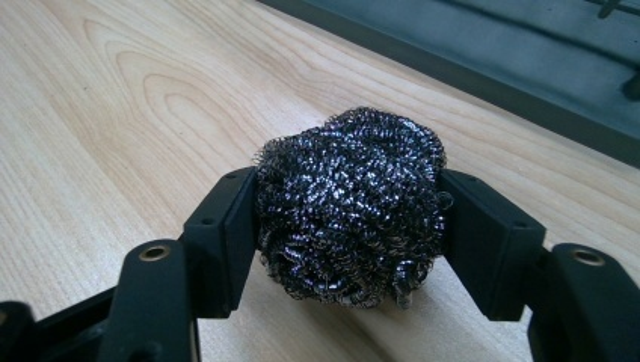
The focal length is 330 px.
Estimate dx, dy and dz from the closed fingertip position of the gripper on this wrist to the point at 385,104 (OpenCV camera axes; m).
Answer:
(0.023, -0.043, 0.045)

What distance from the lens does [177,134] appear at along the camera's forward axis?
0.516ft

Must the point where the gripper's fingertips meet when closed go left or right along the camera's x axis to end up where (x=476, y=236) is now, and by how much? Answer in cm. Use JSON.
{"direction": "right", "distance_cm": 2.9}

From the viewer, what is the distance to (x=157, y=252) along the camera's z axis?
0.220 ft

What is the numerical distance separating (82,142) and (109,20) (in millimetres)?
97

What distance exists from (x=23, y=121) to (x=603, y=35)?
276 millimetres

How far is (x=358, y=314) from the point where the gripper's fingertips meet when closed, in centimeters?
4.0

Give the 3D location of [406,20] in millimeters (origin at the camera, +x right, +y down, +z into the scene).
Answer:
(44, -80, 163)

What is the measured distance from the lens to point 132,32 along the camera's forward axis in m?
0.199

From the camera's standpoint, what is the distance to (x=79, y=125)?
16.5 cm

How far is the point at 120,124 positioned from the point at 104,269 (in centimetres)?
7.4

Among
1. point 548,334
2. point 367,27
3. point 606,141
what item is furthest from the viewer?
point 367,27

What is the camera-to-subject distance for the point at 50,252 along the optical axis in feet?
0.434

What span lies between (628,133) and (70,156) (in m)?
0.241

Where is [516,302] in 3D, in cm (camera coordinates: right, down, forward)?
(4.5, 2.7, 7.3)

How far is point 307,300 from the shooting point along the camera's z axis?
0.383 feet

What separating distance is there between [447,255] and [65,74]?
0.713 feet

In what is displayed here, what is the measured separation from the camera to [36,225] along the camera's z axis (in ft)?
0.455

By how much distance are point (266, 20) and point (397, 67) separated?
0.085 m

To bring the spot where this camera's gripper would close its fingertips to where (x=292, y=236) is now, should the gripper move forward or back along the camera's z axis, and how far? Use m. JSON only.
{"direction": "back", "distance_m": 0.030}

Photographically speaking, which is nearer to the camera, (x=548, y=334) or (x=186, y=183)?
(x=548, y=334)

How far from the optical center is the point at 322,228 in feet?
0.259

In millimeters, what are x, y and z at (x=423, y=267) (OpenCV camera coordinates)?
(27, 22, 84)

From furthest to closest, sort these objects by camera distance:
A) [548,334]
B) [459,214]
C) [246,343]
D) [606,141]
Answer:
[606,141], [246,343], [459,214], [548,334]

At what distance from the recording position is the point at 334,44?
0.181 m

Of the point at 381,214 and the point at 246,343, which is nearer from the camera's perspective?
the point at 381,214

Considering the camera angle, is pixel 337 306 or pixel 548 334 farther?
pixel 337 306
